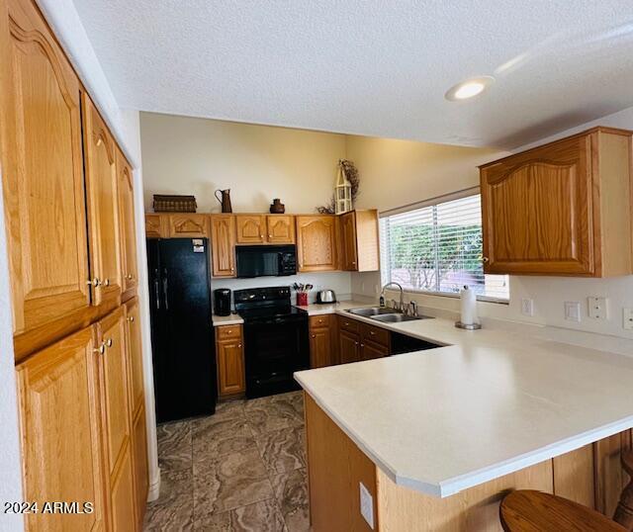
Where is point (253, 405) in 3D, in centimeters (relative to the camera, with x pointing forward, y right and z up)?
(321, -63, -141)

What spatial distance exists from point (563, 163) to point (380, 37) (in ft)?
3.90

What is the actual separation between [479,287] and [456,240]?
1.51 feet

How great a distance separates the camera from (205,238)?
3039 millimetres

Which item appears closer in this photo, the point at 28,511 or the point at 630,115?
the point at 28,511

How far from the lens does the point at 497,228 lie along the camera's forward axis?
1948mm

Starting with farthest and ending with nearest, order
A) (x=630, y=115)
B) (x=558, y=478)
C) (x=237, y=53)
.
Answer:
(x=630, y=115), (x=558, y=478), (x=237, y=53)

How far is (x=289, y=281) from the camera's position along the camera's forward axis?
4219 millimetres

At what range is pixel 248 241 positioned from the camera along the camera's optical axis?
12.1 feet

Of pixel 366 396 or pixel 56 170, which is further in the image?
pixel 366 396

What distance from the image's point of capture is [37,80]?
666mm

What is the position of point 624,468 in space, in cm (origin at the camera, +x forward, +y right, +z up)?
(126, 123, -81)

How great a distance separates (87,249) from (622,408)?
185 centimetres

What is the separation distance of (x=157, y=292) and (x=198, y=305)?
0.37 m

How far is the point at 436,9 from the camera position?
89 cm

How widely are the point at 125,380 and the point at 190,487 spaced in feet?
3.69

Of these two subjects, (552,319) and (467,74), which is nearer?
(467,74)

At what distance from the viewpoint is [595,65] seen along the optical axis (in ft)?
3.98

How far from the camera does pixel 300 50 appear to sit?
1.05 m

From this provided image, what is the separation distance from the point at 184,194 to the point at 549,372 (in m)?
3.79

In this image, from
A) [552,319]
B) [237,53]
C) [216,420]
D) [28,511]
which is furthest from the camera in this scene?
[216,420]

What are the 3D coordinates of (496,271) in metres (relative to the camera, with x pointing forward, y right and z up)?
(1.99, 1.12, -0.03)

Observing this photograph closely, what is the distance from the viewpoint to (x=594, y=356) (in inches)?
65.7
